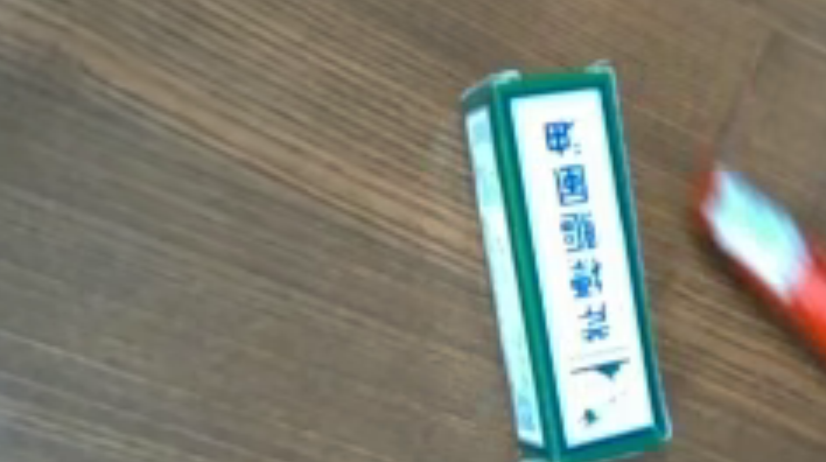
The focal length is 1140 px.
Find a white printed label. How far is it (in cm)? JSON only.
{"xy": [568, 159], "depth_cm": 27.2}
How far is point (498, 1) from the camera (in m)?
0.297
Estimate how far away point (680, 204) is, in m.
0.313
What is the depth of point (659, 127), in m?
0.312
